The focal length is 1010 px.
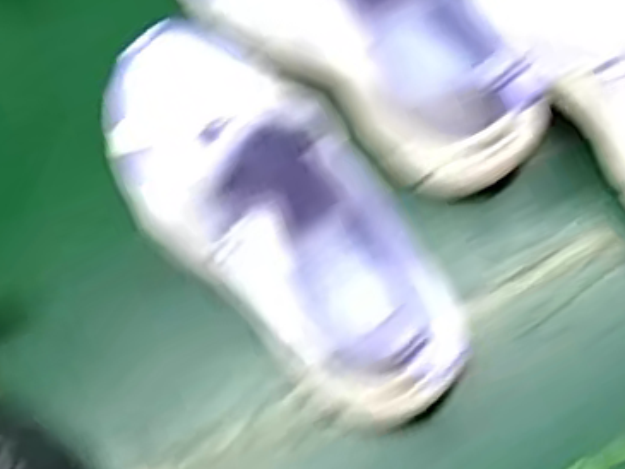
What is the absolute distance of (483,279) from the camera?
526mm

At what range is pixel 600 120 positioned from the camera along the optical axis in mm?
500

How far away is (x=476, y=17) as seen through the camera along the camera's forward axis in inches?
19.77

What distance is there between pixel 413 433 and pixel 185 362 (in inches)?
4.81

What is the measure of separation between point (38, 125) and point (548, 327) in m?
0.302

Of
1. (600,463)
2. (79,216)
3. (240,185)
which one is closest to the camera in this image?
(240,185)

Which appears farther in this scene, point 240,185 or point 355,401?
point 355,401

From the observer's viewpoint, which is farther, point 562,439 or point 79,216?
point 79,216

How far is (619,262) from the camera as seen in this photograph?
20.85 inches

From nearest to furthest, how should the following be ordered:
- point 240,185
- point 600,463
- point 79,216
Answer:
point 240,185 < point 600,463 < point 79,216

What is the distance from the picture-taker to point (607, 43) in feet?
1.547

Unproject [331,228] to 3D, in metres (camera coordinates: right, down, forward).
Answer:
(0.009, -0.003, 0.454)

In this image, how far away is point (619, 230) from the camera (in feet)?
1.741

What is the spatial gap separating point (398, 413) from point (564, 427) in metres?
0.084

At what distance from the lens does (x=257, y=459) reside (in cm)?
51.0

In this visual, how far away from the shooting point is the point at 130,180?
1.722ft

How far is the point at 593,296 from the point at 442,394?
10.1cm

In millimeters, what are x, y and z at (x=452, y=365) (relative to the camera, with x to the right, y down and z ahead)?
(67, 62, 489)

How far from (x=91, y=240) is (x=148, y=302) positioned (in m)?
0.047

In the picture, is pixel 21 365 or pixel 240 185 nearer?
pixel 240 185

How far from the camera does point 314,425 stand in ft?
1.666

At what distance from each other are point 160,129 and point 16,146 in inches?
4.06

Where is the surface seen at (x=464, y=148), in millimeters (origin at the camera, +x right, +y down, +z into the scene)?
(77, -44, 507)
